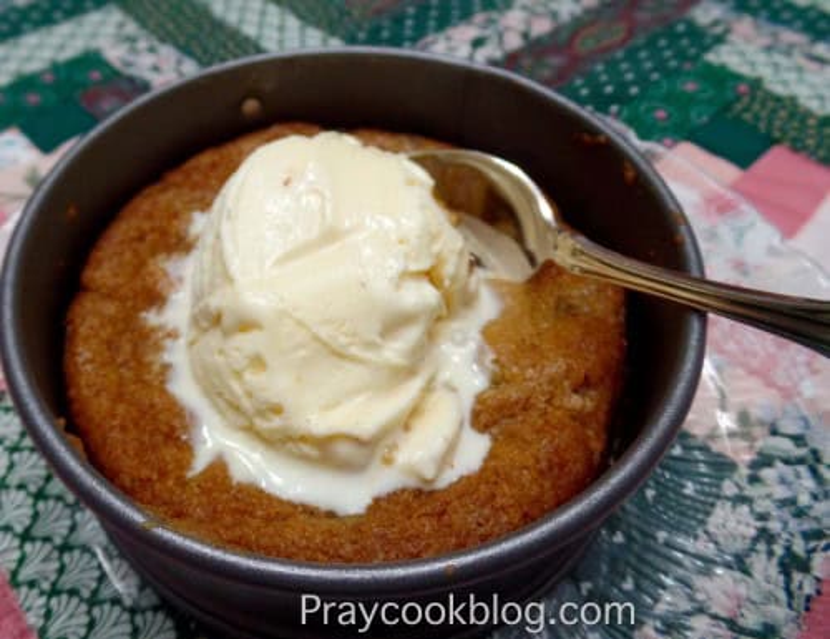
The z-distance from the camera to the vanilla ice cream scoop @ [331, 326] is 19.5 centimetres.
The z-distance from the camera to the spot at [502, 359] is 21.0 centimetres.
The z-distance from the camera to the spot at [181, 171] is 24.3 centimetres.
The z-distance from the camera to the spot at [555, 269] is 22.4 centimetres.
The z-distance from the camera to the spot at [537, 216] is 22.6 centimetres.
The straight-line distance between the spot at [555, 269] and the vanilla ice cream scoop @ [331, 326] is 5.0 centimetres.
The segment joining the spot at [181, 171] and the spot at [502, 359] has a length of 7.9 centimetres.
